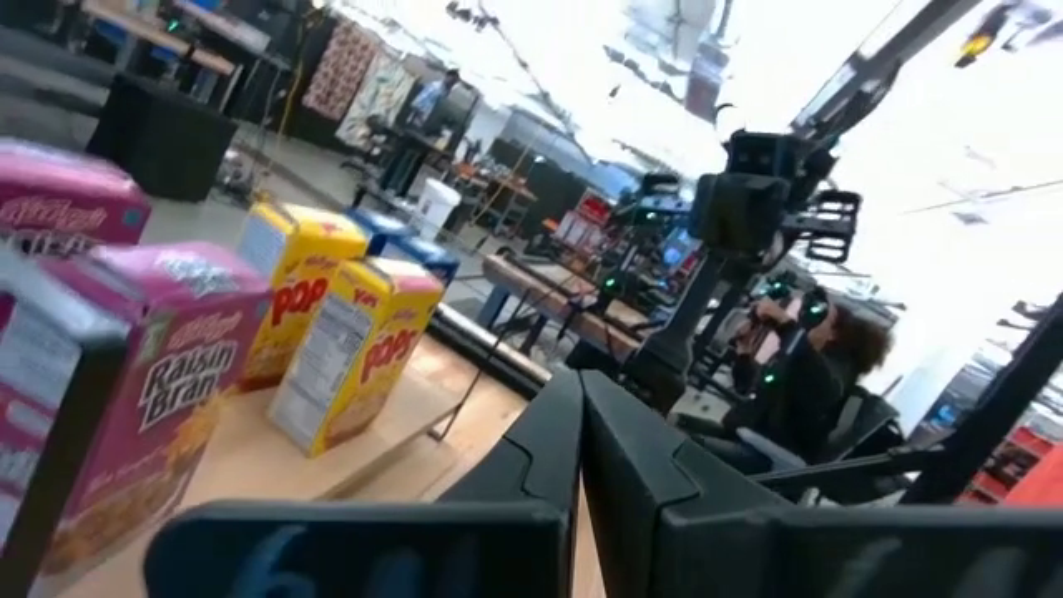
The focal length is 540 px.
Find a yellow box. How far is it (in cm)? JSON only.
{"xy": [386, 293], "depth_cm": 31.9}
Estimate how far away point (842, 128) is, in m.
1.686
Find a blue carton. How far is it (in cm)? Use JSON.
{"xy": [416, 249], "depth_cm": 45.2}
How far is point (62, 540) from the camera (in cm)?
18.2
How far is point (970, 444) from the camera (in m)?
0.643
